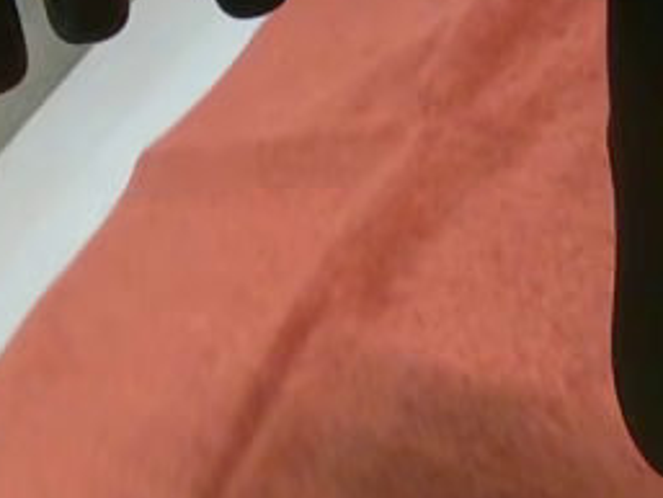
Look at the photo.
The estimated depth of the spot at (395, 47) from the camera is 15.5 inches.
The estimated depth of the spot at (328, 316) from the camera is 12.1 inches.
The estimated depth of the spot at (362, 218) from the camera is 12.8 inches.
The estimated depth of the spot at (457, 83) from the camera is 13.9 inches.
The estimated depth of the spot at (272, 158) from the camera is 15.2 inches.
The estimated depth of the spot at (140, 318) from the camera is 14.3 inches.
